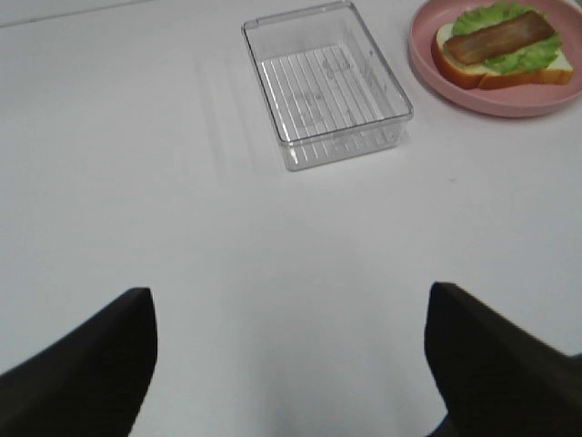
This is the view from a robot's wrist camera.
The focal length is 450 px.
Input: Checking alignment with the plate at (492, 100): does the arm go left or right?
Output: Right.
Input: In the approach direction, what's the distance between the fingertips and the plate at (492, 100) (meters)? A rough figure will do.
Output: About 0.36 m.
